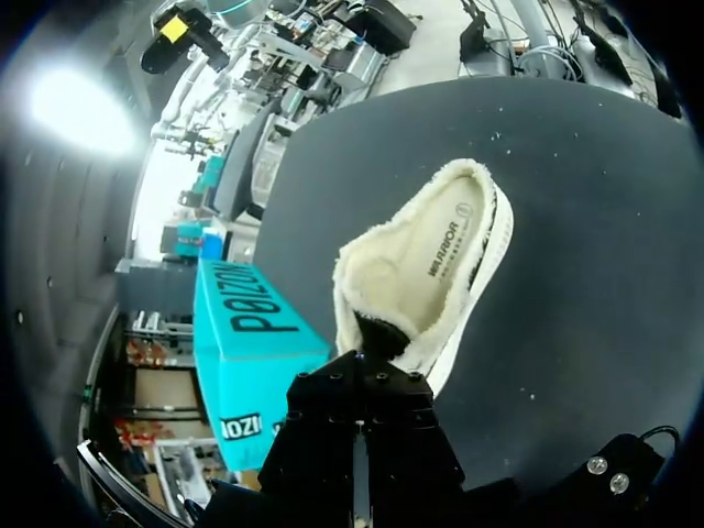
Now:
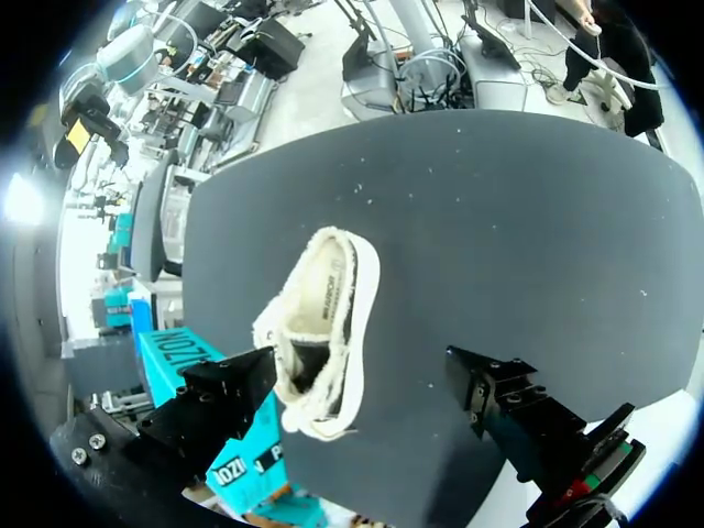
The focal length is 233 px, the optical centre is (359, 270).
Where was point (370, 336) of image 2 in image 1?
[478, 313]
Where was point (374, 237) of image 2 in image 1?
[510, 193]
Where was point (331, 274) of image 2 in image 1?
[454, 220]
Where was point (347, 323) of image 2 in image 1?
[472, 279]
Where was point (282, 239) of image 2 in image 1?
[393, 179]
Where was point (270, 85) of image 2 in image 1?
[380, 59]
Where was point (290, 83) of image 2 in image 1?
[402, 60]
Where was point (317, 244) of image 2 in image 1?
[445, 178]
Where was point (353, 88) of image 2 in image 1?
[471, 70]
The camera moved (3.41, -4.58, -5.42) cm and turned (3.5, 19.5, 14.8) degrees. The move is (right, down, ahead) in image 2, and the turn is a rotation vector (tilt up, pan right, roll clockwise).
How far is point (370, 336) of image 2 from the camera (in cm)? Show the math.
Match in image 1: (478, 313)
Lens distortion: too large to triangulate
Depth by eye ≈ 26.3 cm
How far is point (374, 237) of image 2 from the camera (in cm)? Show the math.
Match in image 1: (510, 193)
Lens distortion: too large to triangulate
Depth by eye ≈ 26.1 cm
